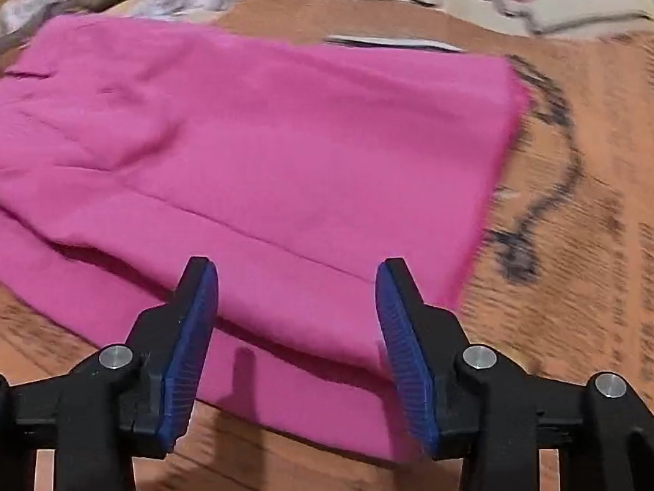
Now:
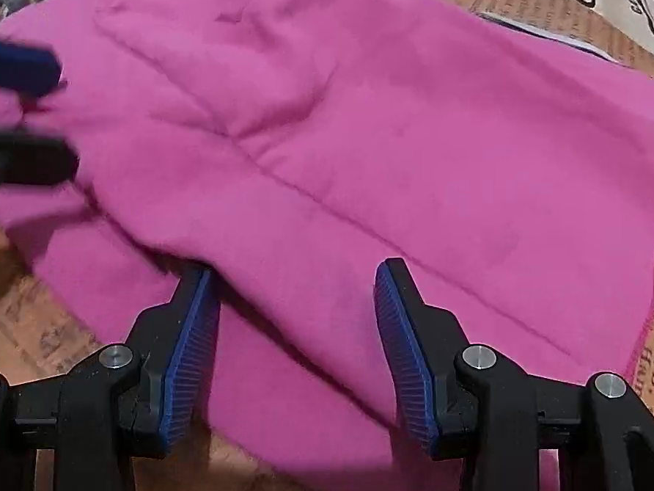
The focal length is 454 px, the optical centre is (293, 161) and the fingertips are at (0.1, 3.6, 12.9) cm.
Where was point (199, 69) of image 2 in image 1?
[86, 128]
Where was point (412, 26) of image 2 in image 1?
[243, 68]
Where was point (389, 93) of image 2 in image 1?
[229, 120]
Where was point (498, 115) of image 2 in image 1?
[318, 119]
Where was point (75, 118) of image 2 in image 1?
[6, 171]
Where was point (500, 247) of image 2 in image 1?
[309, 218]
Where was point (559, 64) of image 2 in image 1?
[370, 68]
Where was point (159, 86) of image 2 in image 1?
[60, 144]
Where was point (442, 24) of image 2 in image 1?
[269, 61]
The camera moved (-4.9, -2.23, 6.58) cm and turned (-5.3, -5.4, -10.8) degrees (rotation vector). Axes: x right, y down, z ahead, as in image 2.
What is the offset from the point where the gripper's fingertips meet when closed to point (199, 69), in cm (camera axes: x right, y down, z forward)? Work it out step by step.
Same point in image 1: (86, 128)
Lens distortion: too large to triangulate
Estimated depth ≈ 16.9 cm
Right of the camera = (x − centre x) × depth ÷ focal length = (199 − 293) × 16.9 ÷ 454 = -3.5 cm
Down from the camera = (y − centre y) × depth ÷ focal length = (69 − 161) × 16.9 ÷ 454 = -3.4 cm
From the fingertips = (right, down, depth) − fingertips = (-3.5, -3.4, 16.9) − (0.1, 3.6, 12.9) = (-3.6, -7.0, 4.0) cm
Between the fingers? no
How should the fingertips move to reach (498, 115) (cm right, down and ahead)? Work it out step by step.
Same point in image 1: (318, 119)
Lens distortion: too large to triangulate
Estimated depth ≈ 18.4 cm
Right of the camera ≈ 9.0 cm
Down from the camera ≈ -2.0 cm
From the fingertips = (right, down, depth) − fingertips = (9.0, -2.0, 18.4) − (0.1, 3.6, 12.9) = (8.9, -5.6, 5.5) cm
Between the fingers? no
